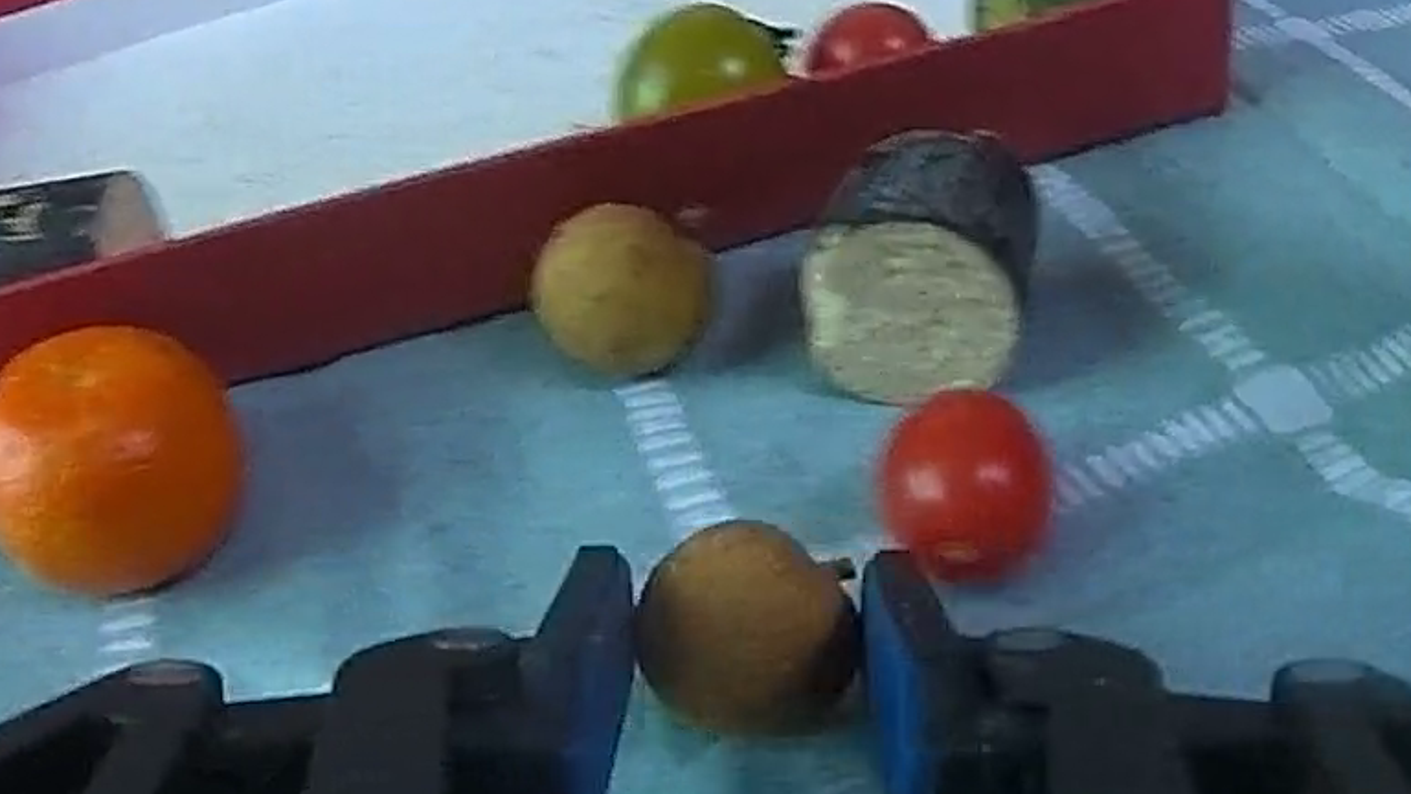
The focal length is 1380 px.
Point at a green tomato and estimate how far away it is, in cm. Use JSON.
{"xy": [693, 59], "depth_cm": 25.8}
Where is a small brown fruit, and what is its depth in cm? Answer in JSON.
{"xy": [743, 623], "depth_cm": 13.8}
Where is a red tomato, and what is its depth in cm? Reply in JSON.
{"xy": [963, 482], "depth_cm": 16.9}
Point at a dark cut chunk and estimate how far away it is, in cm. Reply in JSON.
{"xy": [917, 289], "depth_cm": 20.3}
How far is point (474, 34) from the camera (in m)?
0.340
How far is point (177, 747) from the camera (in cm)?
8.1
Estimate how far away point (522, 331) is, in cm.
23.7
